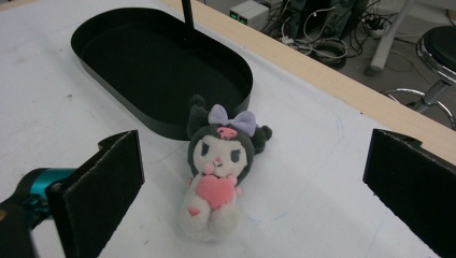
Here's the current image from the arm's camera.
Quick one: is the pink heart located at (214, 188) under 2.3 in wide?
yes
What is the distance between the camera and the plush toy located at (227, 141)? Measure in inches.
about 8.0 in
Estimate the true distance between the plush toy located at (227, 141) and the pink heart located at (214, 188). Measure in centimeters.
about 4.4 cm
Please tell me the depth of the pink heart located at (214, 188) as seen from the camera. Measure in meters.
about 0.180 m
